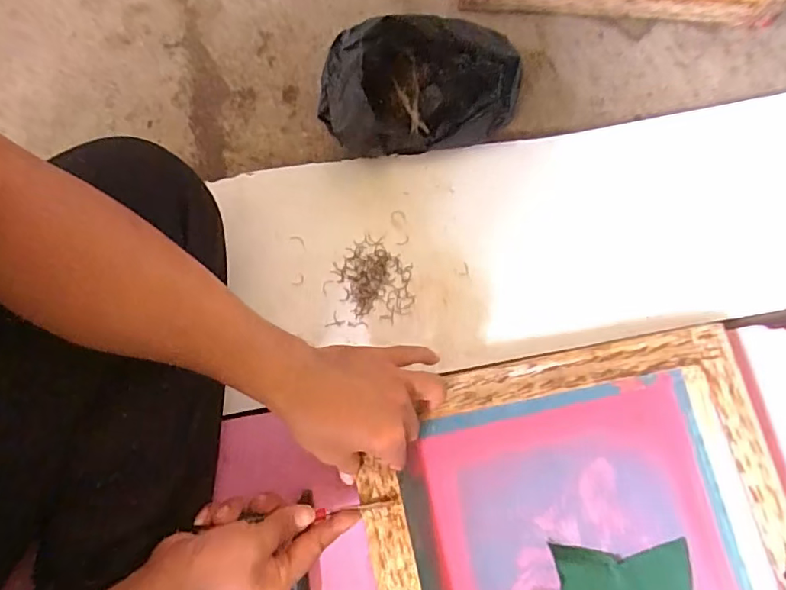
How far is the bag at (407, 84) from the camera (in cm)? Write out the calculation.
Opposite edges: (319, 84), (520, 84)
Actual span ≈ 21.0 cm
Span in pixels = 520 − 319 = 201 px
Focal length ≈ 540 px
Distance = focal length × actual span / span in pixels = 540 × 21.0 / 201 = 56.4 cm
